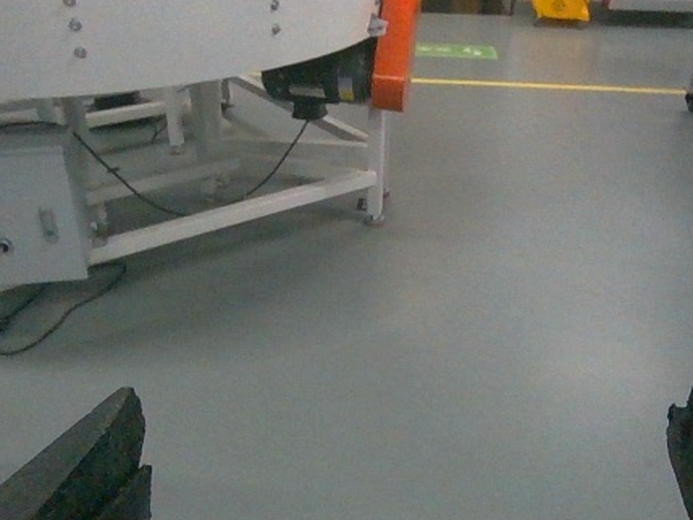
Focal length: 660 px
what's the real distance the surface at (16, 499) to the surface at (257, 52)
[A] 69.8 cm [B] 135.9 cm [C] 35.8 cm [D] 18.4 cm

B

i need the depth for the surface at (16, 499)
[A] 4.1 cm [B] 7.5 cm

B

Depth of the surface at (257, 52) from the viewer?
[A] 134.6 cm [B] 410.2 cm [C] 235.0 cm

A

